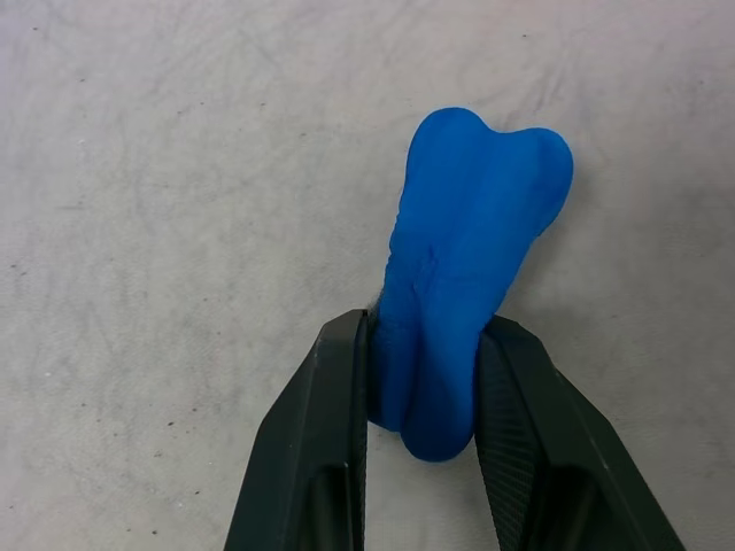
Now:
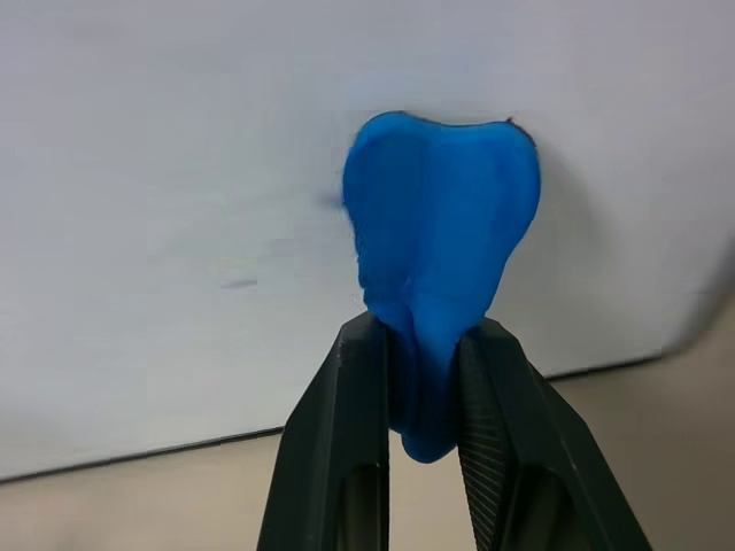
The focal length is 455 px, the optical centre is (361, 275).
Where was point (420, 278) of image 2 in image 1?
moved
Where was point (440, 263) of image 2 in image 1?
moved
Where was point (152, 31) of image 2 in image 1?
out of view
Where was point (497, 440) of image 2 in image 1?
on the gripper
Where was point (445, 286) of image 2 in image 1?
moved
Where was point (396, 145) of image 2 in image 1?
moved
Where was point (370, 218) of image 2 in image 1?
moved
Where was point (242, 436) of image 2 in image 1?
out of view
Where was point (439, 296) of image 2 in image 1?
moved
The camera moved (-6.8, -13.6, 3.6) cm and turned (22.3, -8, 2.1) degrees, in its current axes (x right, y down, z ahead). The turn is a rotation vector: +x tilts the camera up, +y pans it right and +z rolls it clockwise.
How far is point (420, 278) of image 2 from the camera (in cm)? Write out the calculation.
Match in image 1: it moved, so can't triangulate
Depth by eye ≈ 8.5 cm
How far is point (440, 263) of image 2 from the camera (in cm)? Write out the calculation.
Match in image 1: it moved, so can't triangulate
Depth by eye ≈ 8.3 cm
